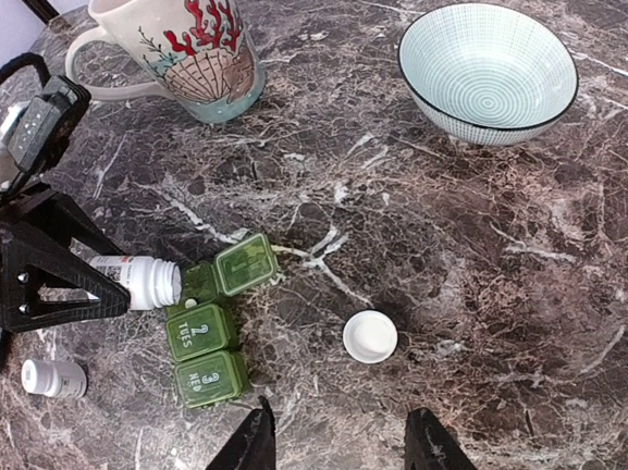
- In a mirror-image copy of this picture, where would the white round cap at column 368, row 331 be relative to the bottle at column 47, row 378: left or right?
= left
- After rotating the frame by 180°, which direction from the white round cap at column 368, row 331, left or right, would you look to find the bottle at column 47, row 378?
= right
